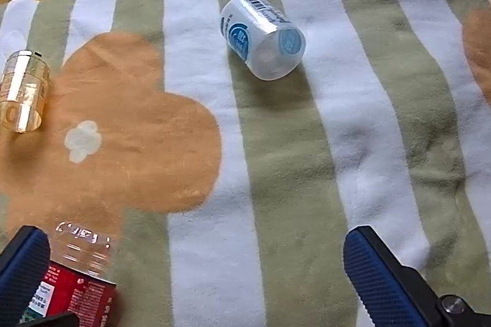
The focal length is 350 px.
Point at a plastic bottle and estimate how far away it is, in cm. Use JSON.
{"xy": [255, 29], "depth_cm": 29.1}
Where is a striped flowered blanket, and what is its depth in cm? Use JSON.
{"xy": [464, 108], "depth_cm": 26.5}
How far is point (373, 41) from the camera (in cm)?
32.2
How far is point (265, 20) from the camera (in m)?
0.291
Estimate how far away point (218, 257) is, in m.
0.259
